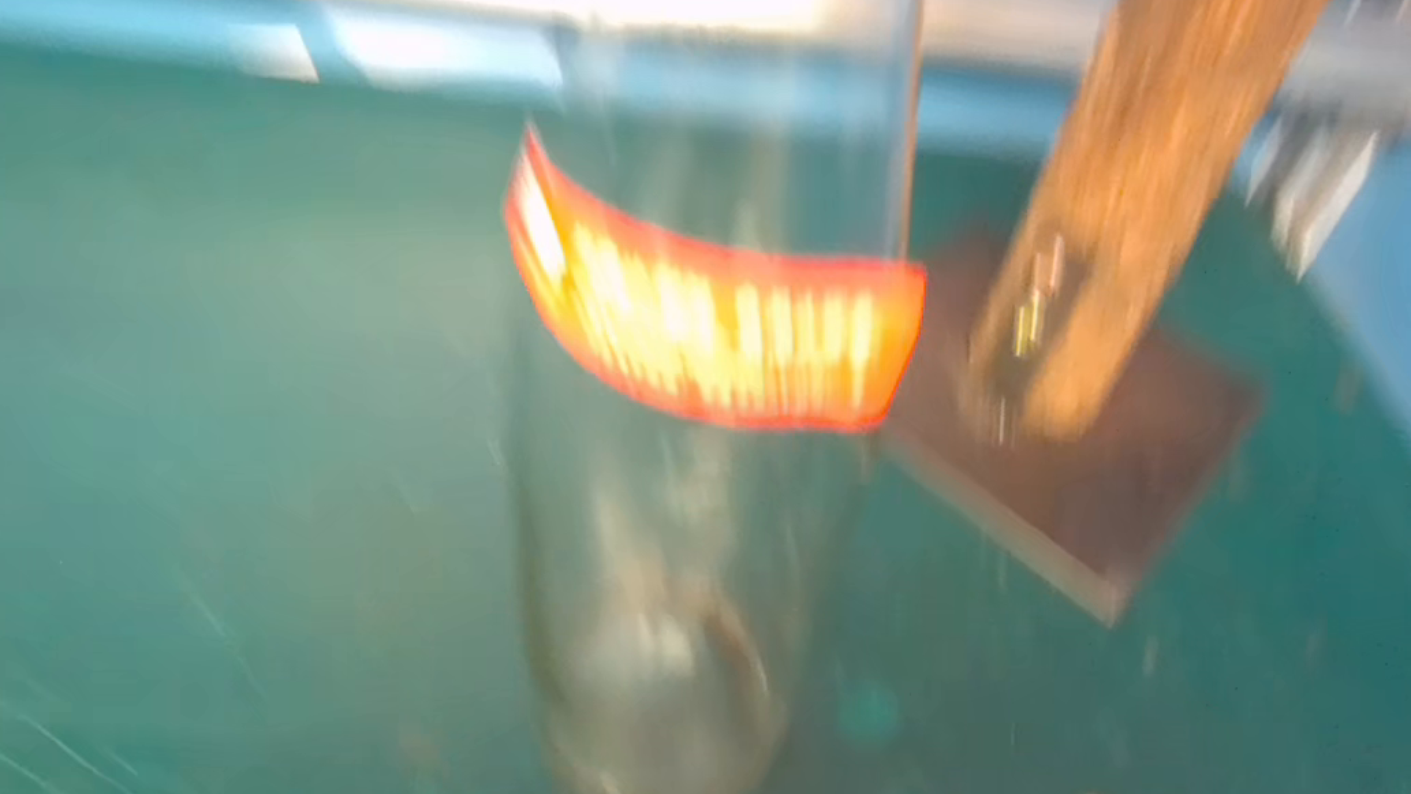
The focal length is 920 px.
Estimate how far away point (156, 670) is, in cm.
28.4
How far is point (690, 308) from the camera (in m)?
0.155
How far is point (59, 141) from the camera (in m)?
0.475
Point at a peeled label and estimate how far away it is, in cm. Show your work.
Pixel: (747, 340)
Edge pixels: (513, 242), (900, 376)
Size in pixels = sqrt((900 - 513)**2 + (376 - 242)**2) = 410 px
Actual size ~ 7.6 cm
Depth = focal length * actual size / size in pixels = 920 * 7.6 / 410 = 17.1 cm
